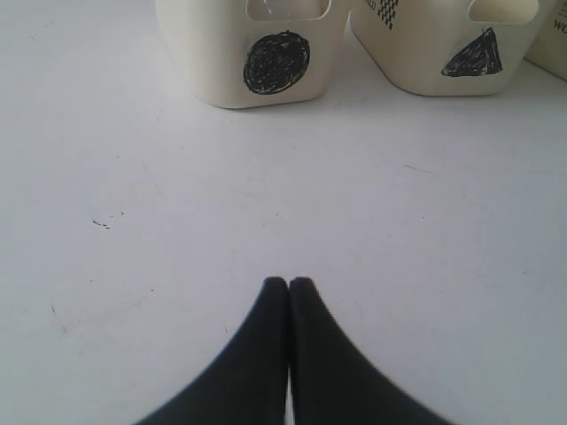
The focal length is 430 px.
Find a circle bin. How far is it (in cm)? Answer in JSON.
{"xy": [252, 53], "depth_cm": 44.0}
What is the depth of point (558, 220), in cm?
40.6
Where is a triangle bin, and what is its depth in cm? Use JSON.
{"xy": [461, 50], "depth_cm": 51.2}
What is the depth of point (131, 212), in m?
0.345
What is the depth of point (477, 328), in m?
0.300
